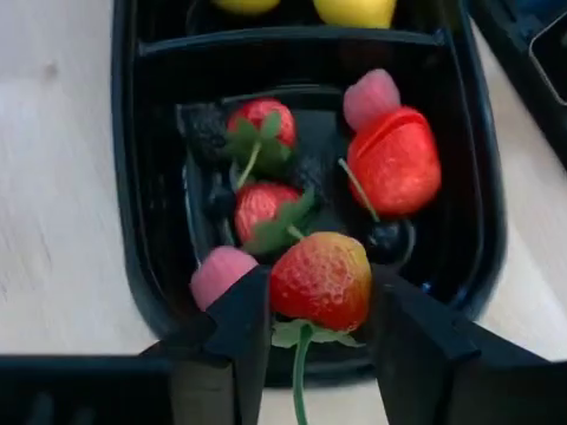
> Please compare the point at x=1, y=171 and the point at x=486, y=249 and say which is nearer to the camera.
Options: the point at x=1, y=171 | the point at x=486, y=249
the point at x=486, y=249
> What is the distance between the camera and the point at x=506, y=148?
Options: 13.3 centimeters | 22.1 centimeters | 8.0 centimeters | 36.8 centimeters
22.1 centimeters
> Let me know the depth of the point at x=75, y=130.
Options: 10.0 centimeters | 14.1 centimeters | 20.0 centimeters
20.0 centimeters
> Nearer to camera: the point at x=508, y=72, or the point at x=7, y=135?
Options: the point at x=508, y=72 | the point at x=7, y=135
the point at x=7, y=135
